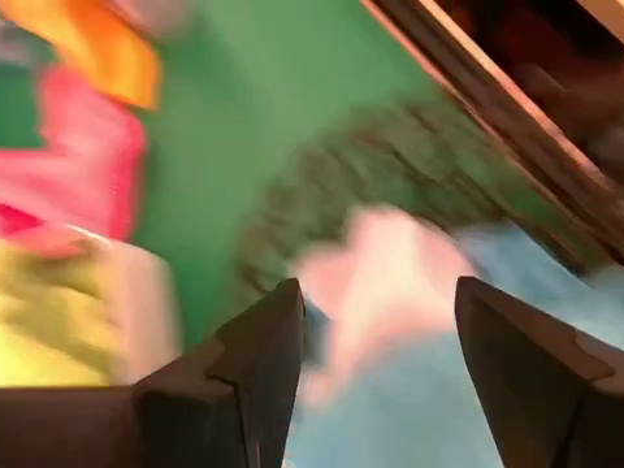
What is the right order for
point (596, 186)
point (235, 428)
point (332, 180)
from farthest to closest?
point (332, 180)
point (596, 186)
point (235, 428)

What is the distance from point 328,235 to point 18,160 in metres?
0.25

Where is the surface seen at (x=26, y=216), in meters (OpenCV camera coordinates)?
(-0.212, -0.013, 0.325)

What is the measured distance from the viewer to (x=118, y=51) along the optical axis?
35.7 cm

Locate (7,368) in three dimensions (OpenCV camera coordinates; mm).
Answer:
(-147, 65, 211)

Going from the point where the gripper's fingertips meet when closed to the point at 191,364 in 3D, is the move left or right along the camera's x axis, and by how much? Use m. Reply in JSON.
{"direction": "left", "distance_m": 0.036}

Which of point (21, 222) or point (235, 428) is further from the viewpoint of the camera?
point (21, 222)

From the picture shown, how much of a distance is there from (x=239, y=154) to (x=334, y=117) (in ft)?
0.27

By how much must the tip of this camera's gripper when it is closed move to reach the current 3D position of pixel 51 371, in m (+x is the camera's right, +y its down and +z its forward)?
(-0.147, 0.050, 0.108)

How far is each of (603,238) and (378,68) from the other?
0.690 ft

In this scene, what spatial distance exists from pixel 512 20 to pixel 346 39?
13.3 cm

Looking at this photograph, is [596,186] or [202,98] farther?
[202,98]

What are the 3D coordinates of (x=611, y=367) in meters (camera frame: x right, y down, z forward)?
(0.044, 0.020, 0.059)

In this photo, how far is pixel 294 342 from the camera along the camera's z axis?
0.303ft

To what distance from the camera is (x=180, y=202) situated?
0.35m

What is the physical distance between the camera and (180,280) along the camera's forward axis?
34.3 centimetres

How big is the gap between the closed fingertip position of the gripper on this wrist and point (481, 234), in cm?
21.7

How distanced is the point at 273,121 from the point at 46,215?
18.7 centimetres

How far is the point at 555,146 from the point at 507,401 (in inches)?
10.43

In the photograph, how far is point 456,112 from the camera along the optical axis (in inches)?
12.75

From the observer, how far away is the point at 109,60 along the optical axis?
352mm

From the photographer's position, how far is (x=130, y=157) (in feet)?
1.15

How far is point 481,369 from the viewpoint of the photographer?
0.09 meters

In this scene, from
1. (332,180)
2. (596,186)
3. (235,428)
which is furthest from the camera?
(332,180)

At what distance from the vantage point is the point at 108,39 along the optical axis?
14.04 inches

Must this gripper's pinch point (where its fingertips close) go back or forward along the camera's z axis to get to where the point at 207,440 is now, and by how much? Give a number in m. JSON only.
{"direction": "back", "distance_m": 0.059}
